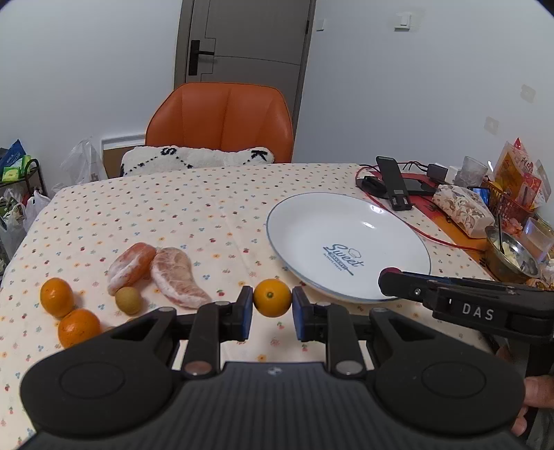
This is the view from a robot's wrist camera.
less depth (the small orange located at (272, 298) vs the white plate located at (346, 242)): The small orange.
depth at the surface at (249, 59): 1410 mm.
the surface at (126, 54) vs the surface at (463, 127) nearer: The surface at (463, 127).
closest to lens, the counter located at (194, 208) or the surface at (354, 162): The counter located at (194, 208).
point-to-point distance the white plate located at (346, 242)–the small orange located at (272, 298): 225 mm.
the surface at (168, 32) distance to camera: 1113 mm.
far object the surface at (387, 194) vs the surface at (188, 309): The surface at (387, 194).
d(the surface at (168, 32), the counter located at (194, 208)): 1478 mm.
